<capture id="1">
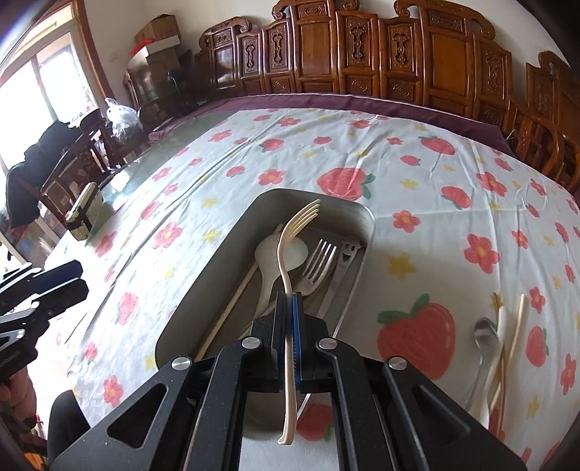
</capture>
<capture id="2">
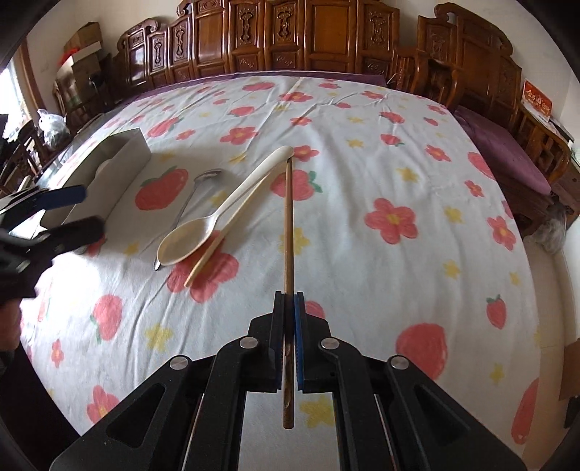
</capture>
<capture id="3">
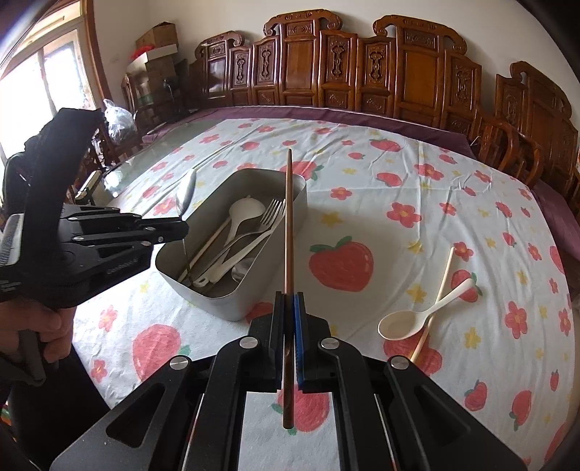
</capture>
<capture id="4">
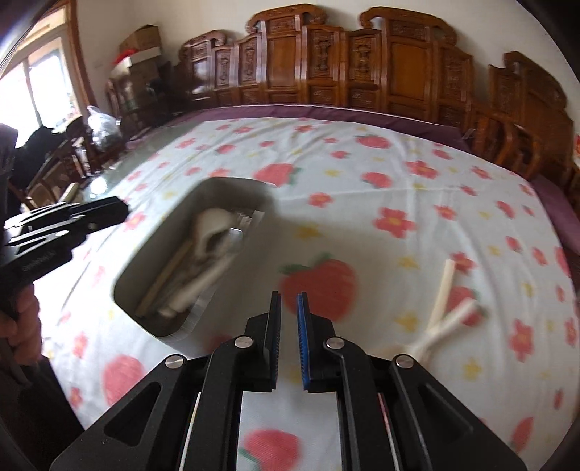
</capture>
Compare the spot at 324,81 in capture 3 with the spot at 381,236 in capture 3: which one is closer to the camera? The spot at 381,236 in capture 3
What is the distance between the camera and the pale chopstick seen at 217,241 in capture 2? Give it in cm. 19.0 centimetres
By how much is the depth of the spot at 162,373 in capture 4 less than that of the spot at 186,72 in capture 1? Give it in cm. 113.6 centimetres
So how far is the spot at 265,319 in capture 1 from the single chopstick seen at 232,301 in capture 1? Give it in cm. 12.1 centimetres
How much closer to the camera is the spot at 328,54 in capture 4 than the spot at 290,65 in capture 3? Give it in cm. 18.8 centimetres
